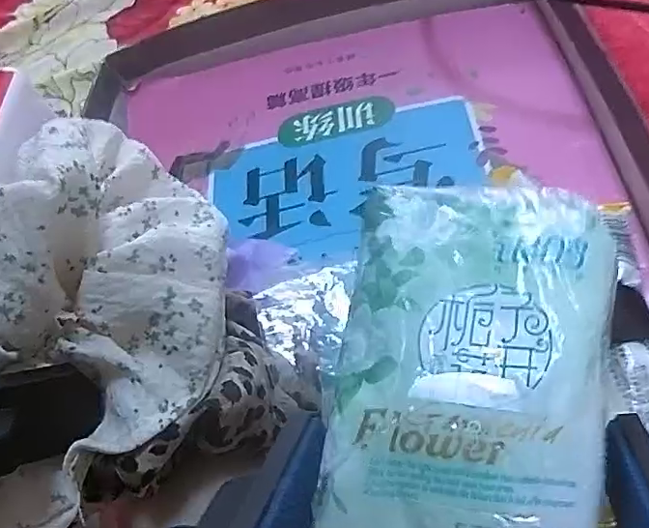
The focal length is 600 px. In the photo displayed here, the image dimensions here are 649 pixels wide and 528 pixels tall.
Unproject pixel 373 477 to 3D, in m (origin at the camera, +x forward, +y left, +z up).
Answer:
(0.104, -0.008, -0.039)

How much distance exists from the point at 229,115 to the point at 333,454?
0.657 feet

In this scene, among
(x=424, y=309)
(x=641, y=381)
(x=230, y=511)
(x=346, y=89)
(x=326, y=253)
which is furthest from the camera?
(x=346, y=89)

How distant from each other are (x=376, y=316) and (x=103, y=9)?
1.242 feet

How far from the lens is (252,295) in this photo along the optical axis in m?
0.16

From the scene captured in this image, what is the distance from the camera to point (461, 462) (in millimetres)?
101

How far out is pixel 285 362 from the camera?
140mm

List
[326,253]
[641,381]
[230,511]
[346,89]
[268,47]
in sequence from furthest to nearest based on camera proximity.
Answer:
[268,47] → [346,89] → [326,253] → [641,381] → [230,511]

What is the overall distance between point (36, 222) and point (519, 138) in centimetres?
17.8

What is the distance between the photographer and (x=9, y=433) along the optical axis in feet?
0.32

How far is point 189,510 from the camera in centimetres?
13.0

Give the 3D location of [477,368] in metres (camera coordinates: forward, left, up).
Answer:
(0.106, -0.028, -0.019)

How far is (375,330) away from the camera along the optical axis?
113 millimetres

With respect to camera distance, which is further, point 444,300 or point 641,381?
point 641,381

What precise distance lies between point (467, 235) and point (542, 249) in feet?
0.05

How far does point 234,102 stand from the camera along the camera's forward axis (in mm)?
277

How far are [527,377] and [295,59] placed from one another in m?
0.22

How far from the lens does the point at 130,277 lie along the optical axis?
0.13m

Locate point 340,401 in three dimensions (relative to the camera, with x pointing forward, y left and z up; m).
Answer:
(0.111, -0.003, -0.026)

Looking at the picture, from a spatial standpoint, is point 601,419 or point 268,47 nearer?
point 601,419

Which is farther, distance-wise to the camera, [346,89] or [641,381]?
[346,89]

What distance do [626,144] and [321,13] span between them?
16.2 cm

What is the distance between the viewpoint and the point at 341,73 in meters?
0.27
